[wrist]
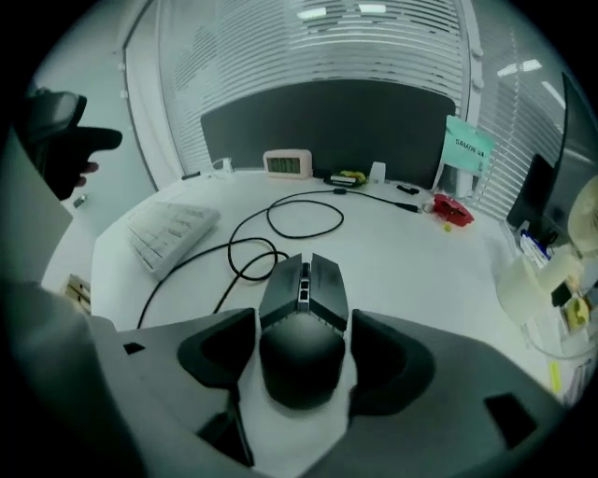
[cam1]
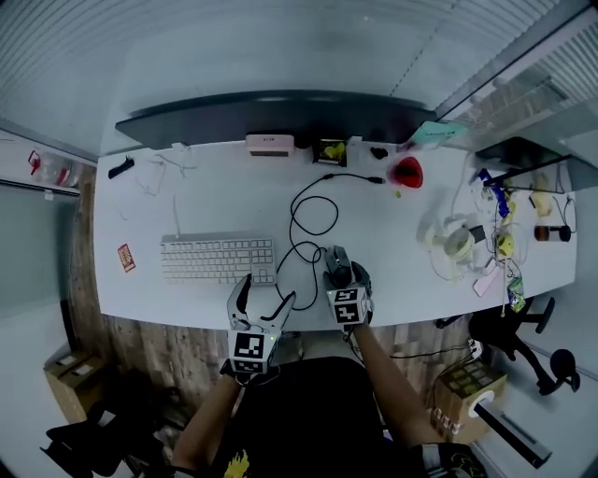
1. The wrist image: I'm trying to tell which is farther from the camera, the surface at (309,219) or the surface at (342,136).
That would be the surface at (342,136).
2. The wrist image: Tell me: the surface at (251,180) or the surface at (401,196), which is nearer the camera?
The surface at (401,196) is the nearer one.
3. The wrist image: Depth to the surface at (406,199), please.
I'd estimate 27 centimeters.
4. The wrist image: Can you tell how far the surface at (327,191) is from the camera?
That's 30 centimeters.
